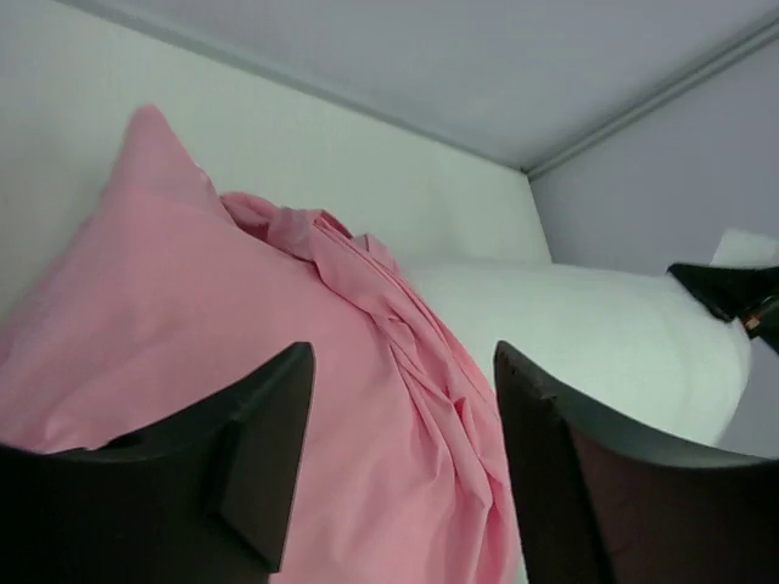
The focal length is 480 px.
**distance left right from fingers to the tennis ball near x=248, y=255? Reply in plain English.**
The camera can't see the tennis ball from here.

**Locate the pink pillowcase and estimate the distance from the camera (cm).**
x=184, y=304, 25.0 cm

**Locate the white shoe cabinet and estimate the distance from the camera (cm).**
I don't see any white shoe cabinet in this image.

